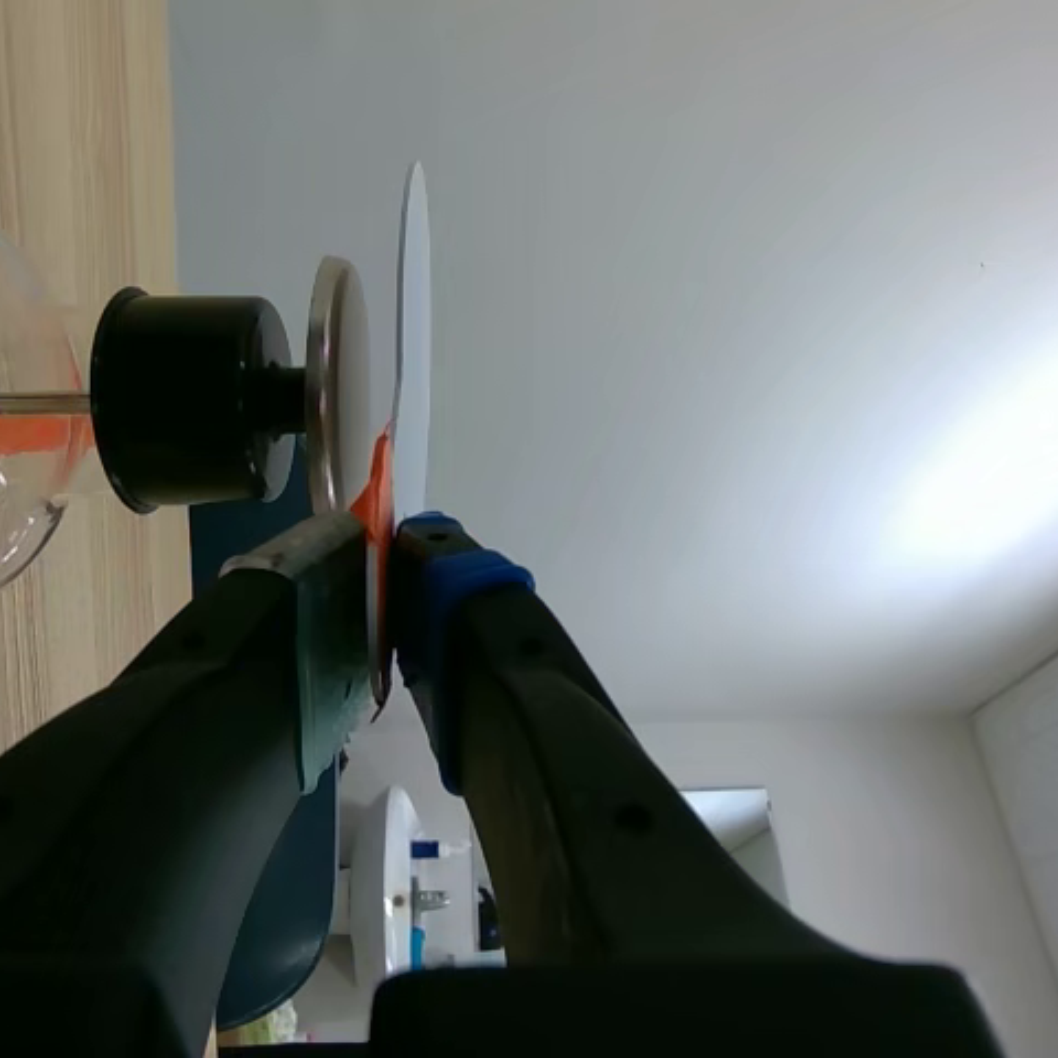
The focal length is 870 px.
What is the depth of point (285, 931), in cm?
60.6
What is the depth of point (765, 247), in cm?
113.6
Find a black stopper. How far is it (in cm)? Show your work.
Location: (195, 384)
Endpoints: (91, 401), (303, 401)
Size in pixels = 303 - 91 = 212 px
Real size ~ 3.4 cm
Distance from the camera = focal length * real size / size in pixels = 870 * 3.4 / 212 = 14.0 cm
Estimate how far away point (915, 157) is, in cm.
102.2
